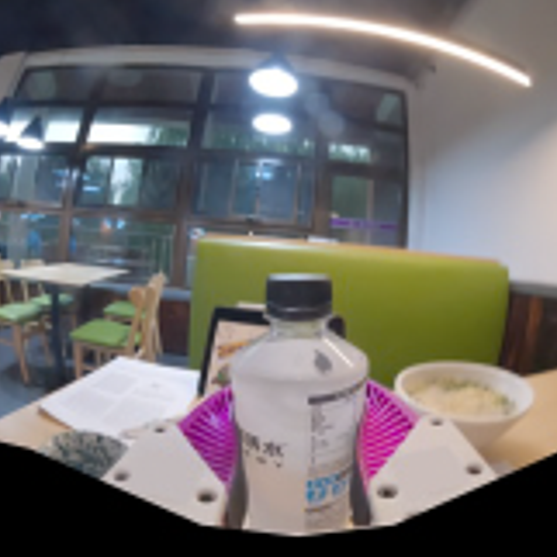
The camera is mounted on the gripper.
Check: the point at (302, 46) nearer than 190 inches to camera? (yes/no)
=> Yes.
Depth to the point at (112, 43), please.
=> 204 centimetres from the camera.
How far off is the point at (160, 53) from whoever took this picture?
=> Around 219 centimetres.
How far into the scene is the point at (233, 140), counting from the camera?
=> 272 centimetres from the camera.
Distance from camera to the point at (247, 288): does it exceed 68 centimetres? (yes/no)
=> Yes.
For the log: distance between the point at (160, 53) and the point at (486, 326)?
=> approx 338 centimetres
